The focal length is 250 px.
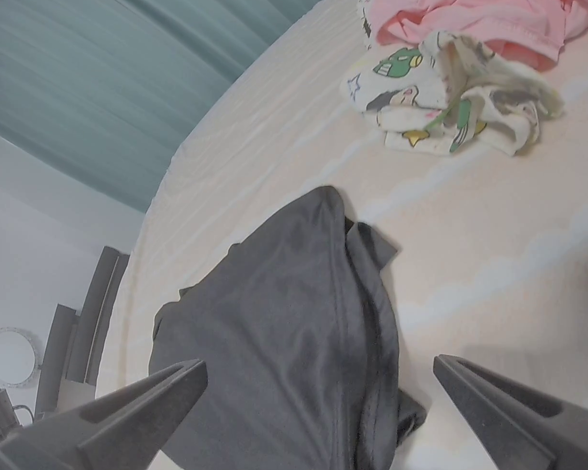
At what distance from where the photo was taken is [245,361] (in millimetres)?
170

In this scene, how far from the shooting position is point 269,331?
0.548 feet

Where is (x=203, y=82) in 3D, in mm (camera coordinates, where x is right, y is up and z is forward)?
(-582, 961, 1394)

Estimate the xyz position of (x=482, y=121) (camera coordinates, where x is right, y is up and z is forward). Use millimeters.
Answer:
(114, 71, 120)

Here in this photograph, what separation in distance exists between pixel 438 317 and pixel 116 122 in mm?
2208

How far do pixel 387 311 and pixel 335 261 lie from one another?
46mm

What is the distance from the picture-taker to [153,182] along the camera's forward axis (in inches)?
81.78

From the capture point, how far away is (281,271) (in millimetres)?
188

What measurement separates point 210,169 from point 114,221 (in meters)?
2.20

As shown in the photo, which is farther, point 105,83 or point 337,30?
point 105,83

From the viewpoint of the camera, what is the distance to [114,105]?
145.0cm

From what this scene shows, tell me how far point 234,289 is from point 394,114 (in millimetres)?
196

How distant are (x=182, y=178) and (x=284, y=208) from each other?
70.8 cm

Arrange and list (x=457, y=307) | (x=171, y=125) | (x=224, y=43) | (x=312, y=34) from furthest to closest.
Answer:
(x=171, y=125)
(x=224, y=43)
(x=312, y=34)
(x=457, y=307)

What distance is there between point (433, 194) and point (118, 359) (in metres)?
0.78

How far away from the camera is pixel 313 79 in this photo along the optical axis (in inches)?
14.53

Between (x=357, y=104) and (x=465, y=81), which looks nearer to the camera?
(x=465, y=81)

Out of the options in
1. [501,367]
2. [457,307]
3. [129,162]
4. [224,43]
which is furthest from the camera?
[129,162]

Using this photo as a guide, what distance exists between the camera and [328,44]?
410 mm

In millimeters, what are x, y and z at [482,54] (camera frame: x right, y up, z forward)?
(91, 91, 86)

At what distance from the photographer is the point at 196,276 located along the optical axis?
13.85 inches

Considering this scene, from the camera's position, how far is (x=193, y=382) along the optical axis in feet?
0.27
